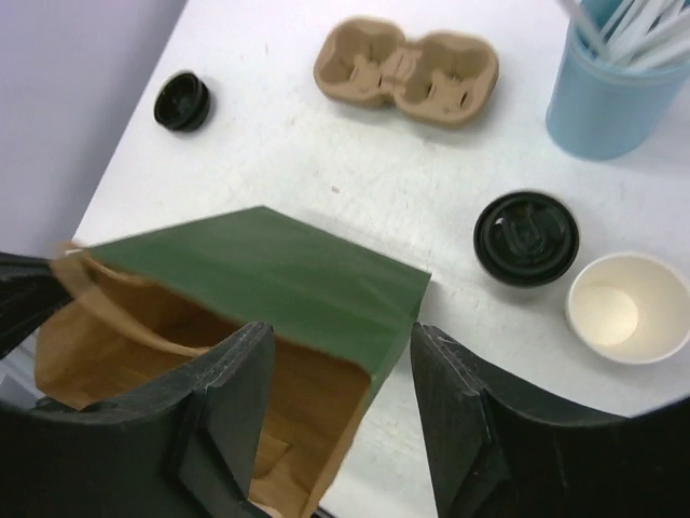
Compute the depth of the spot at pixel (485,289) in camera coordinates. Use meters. approx. 0.465 m
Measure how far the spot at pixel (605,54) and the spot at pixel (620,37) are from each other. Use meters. approx. 0.022 m
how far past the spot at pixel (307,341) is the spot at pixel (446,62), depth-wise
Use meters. approx. 0.237 m
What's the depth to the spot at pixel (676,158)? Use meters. approx. 0.432 m
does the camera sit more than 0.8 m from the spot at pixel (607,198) no
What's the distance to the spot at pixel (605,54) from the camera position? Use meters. approx. 0.354 m
